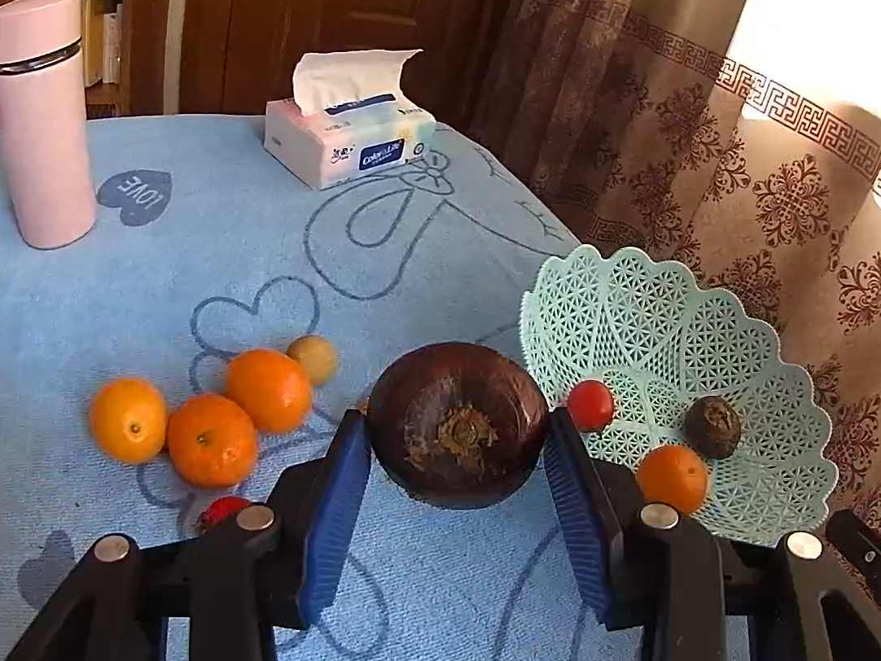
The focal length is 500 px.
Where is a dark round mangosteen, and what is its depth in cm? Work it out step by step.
Location: (454, 415)
Edge pixels: (369, 399), (540, 449)
Apparent size = √((540 - 369)² + (449 - 399)²) = 178 px
Real size ≈ 4.1 cm
Depth = focal length × real size / apparent size = 500 × 4.1 / 178 = 11.5 cm
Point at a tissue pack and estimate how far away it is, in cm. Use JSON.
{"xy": [337, 143], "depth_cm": 36.4}
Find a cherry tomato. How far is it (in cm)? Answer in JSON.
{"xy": [590, 404], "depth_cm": 25.2}
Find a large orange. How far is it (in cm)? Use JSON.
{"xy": [210, 433], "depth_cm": 17.4}
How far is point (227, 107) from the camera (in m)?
1.15
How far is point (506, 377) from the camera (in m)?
0.11
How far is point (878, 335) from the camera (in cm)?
45.4
